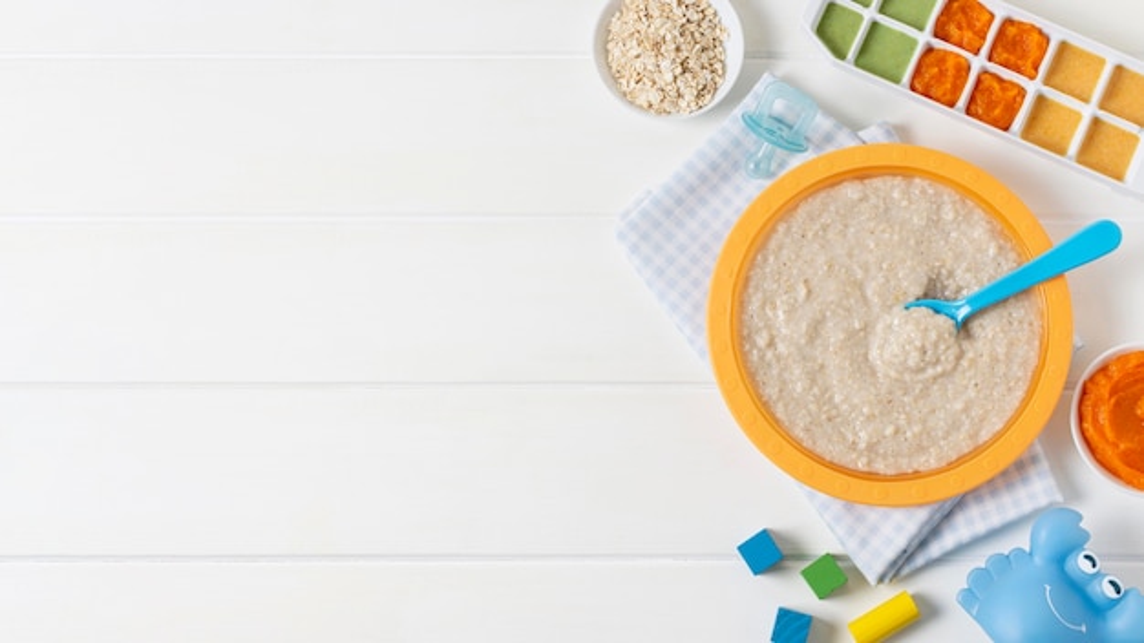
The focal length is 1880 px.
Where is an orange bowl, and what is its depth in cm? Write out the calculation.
Location: (766, 419)
Edge pixels: (777, 181), (993, 474)
Apparent span = √((993 - 777)² + (474 - 181)²) = 364 px
Actual span ≈ 17.2 cm
Distance from the camera = focal length × actual span / apparent span = 1880 × 17.2 / 364 = 88.8 cm
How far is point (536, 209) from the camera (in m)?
0.96
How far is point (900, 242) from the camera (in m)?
0.90
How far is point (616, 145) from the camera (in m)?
0.96
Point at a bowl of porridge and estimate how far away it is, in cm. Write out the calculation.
Location: (861, 331)
Edge pixels: (784, 174), (985, 481)
Apparent span = √((985 - 784)² + (481 - 174)²) = 367 px
Actual span ≈ 17.5 cm
Distance from the camera = focal length × actual span / apparent span = 1880 × 17.5 / 367 = 89.6 cm
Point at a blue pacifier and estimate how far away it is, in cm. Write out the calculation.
Location: (777, 126)
Edge pixels: (753, 178), (794, 88)
Apparent span = √((794 - 753)² + (178 - 88)²) = 99 px
Actual span ≈ 4.9 cm
Distance from the camera = focal length × actual span / apparent span = 1880 × 4.9 / 99 = 93.1 cm
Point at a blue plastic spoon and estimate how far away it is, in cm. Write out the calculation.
Location: (1033, 271)
Edge pixels: (907, 307), (1119, 231)
Apparent span = √((1119 - 907)² + (307 - 231)²) = 225 px
Actual span ≈ 10.6 cm
Distance from the camera = focal length × actual span / apparent span = 1880 × 10.6 / 225 = 88.6 cm
